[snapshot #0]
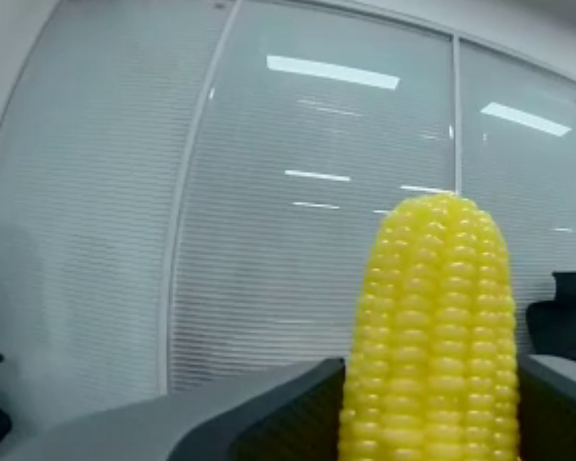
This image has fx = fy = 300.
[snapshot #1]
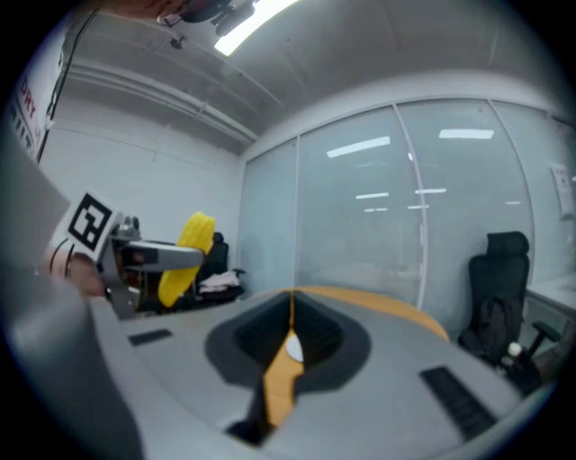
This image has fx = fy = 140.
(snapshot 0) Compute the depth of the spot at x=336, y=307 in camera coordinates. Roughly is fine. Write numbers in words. one thousand eighty-eight millimetres
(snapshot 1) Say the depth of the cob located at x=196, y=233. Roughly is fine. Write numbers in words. one hundred sixty-four millimetres
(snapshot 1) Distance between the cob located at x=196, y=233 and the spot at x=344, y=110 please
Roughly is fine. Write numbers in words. one thousand seven hundred eighteen millimetres
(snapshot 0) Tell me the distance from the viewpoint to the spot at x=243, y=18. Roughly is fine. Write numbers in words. one thousand two hundred eighty-one millimetres
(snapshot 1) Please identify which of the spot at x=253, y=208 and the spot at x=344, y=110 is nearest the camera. the spot at x=344, y=110
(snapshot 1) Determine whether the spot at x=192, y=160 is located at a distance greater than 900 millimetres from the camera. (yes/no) yes
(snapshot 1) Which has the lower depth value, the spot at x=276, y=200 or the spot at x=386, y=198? the spot at x=386, y=198
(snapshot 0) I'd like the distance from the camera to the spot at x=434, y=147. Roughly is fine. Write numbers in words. one thousand one hundred thirty-seven millimetres
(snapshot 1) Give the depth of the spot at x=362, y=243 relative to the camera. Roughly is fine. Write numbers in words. nine hundred sixty-three millimetres
